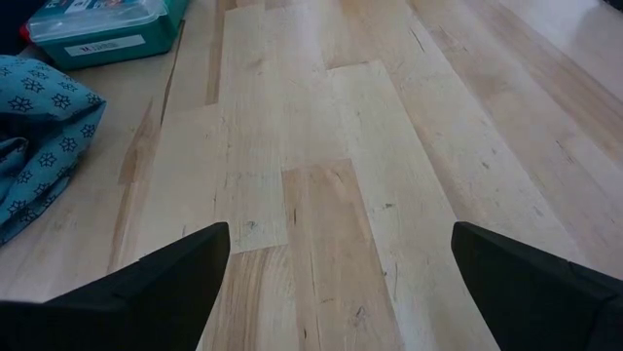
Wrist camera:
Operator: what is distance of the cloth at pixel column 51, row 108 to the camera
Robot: Looks like 19.1 centimetres.
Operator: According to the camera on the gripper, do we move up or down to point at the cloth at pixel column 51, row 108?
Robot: Looks like up.
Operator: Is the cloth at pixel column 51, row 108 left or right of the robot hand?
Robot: I'm going with left.
